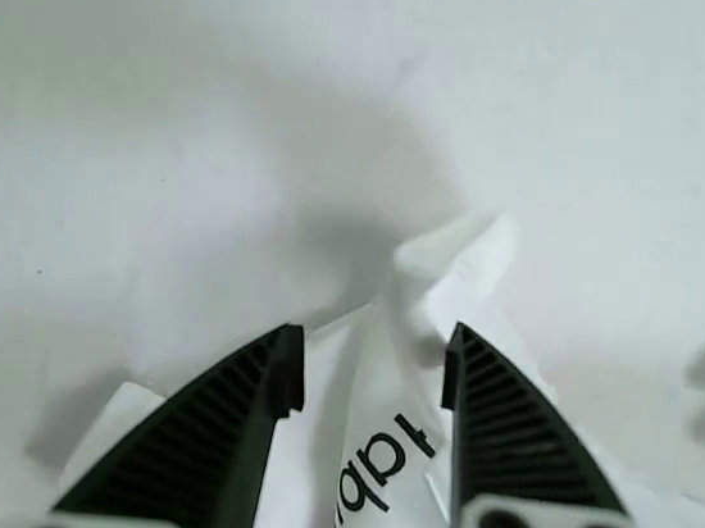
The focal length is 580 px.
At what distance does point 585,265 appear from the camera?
198 millimetres

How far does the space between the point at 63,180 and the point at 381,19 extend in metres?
0.105

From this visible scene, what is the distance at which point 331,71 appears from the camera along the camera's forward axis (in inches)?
6.78

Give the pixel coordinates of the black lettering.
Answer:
[371, 468]

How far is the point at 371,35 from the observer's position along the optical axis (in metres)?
0.171

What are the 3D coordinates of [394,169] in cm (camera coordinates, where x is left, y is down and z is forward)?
(-1.3, -3.0, 18.2)

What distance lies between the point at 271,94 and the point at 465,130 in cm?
6.1

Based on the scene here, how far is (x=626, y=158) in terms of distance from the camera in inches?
7.49

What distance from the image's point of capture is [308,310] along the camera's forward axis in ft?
0.622

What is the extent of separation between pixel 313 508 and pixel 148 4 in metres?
0.171

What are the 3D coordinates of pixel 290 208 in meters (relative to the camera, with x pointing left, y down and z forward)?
(0.020, -0.017, 0.181)

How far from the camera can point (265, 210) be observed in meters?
0.180

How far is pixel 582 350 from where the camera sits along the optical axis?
0.205 metres

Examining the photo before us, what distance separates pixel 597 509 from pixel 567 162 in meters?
0.132

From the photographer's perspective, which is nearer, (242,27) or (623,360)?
(242,27)

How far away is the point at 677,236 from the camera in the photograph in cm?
19.9
